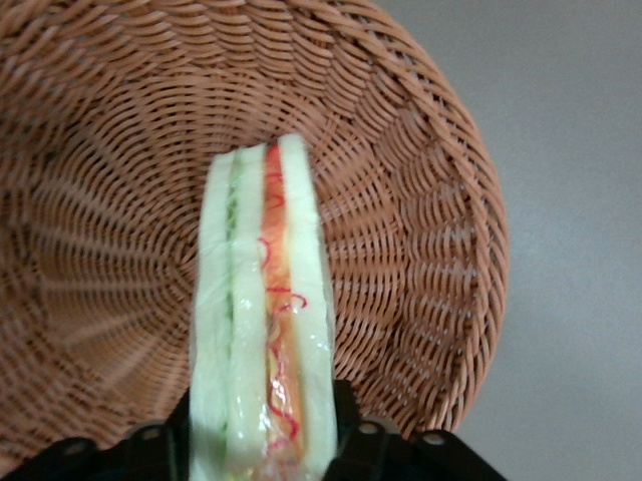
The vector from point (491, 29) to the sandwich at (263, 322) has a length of 0.203 m.
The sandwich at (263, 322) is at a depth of 0.135 m.
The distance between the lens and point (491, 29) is 0.215 m.
